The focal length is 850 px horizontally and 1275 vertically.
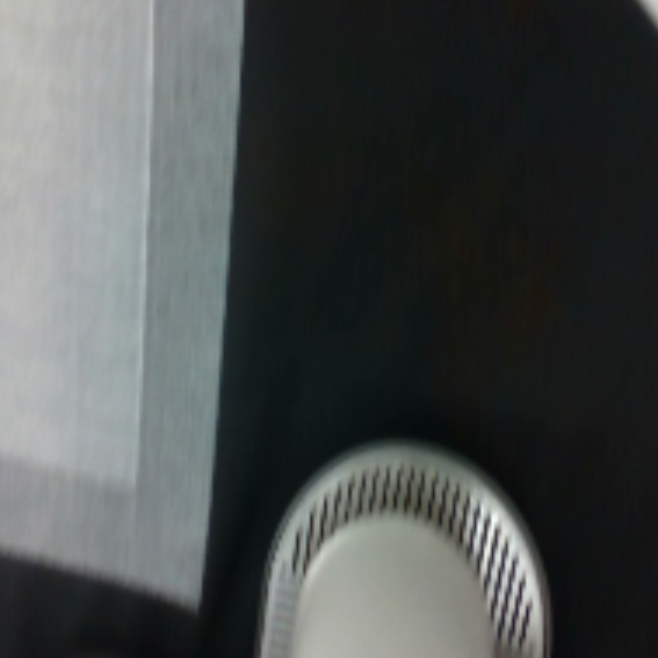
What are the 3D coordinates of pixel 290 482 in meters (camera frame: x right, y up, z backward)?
(-0.020, -0.055, -0.457)

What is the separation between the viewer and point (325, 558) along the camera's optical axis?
1.390 feet

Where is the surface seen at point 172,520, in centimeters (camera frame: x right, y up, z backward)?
(-8.6, -7.0, -47.2)

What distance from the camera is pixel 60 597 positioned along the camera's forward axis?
1.621ft

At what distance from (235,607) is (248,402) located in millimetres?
85

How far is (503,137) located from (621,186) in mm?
57

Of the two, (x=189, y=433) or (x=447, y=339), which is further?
(x=189, y=433)

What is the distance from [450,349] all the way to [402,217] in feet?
0.172

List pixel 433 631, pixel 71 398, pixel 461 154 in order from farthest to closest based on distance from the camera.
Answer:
1. pixel 71 398
2. pixel 461 154
3. pixel 433 631

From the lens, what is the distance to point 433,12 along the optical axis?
387mm

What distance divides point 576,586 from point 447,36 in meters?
0.206

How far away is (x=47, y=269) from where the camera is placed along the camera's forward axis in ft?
1.453

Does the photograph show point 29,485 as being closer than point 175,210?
No

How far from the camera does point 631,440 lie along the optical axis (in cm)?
42.9

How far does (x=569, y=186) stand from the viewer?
400 millimetres

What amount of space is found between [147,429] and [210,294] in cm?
6.5

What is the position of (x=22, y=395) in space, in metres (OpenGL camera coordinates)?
(-0.163, -0.023, -0.464)

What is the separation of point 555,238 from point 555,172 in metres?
0.022

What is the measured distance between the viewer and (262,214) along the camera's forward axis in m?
0.421

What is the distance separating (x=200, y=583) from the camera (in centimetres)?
48.0

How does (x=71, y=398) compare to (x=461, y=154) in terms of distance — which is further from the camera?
(x=71, y=398)

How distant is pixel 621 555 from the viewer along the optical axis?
1.462 feet

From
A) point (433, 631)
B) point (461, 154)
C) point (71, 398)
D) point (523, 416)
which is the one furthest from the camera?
point (71, 398)
